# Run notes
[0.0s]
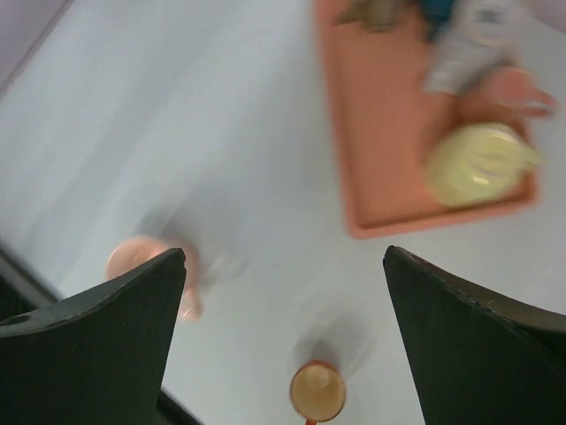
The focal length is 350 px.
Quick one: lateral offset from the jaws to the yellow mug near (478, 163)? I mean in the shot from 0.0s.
18.1 centimeters right
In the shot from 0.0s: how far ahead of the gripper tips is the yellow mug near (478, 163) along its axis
~16.0 centimeters
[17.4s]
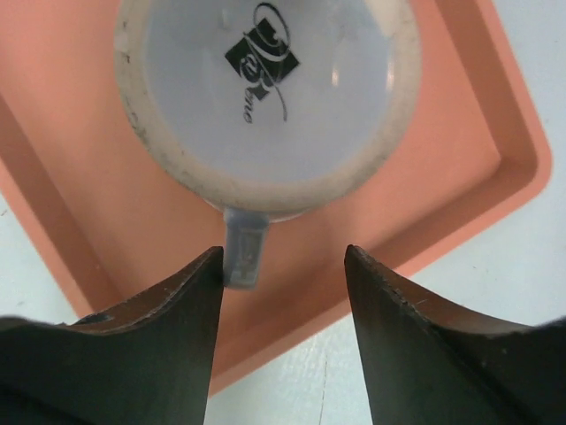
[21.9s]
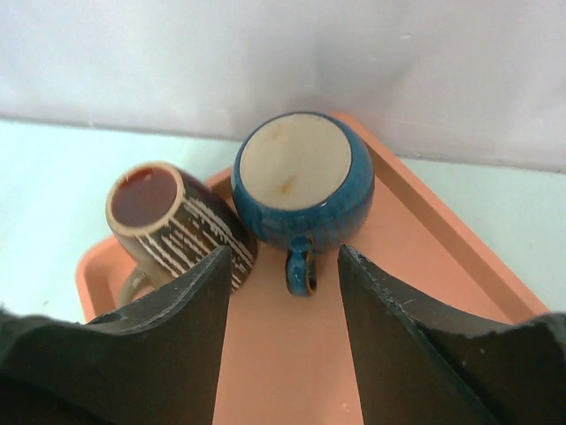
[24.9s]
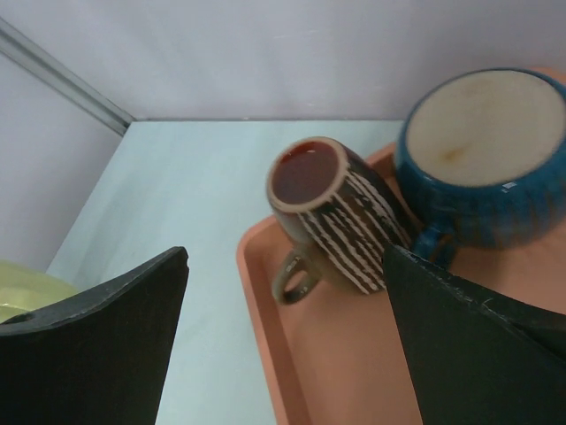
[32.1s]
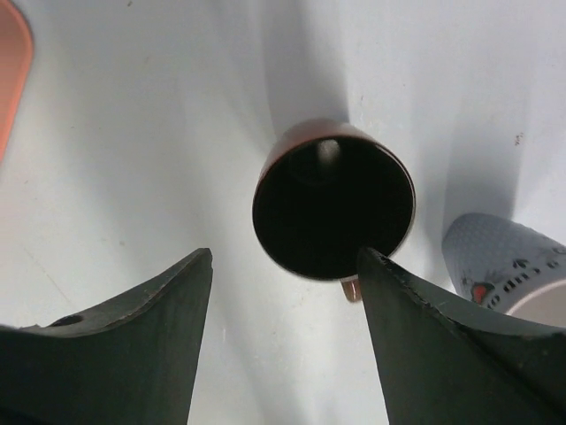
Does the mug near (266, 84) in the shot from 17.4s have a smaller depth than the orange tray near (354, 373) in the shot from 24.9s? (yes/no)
Yes
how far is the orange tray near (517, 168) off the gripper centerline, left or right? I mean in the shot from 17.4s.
11.6 centimeters right
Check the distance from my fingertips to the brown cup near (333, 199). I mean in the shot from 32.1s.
~7.5 centimeters
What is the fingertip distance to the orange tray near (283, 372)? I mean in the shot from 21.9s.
~10.0 centimeters
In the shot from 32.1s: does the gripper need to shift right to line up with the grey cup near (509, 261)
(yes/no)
Yes
